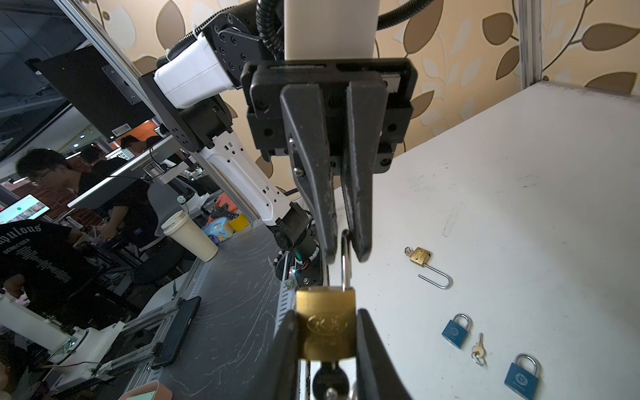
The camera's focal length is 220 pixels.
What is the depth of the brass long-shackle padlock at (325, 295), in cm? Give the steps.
True size ≈ 2.4 cm
Opposite edges: (296, 298), (355, 294)
Apparent size = √((355 - 296)² + (298 - 294)²) = 59 px
Depth = focal length · true size / apparent size = 220 · 2.4 / 59 = 8.9 cm
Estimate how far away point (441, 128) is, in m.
0.77
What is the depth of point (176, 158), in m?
0.87
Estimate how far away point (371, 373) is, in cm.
6.3
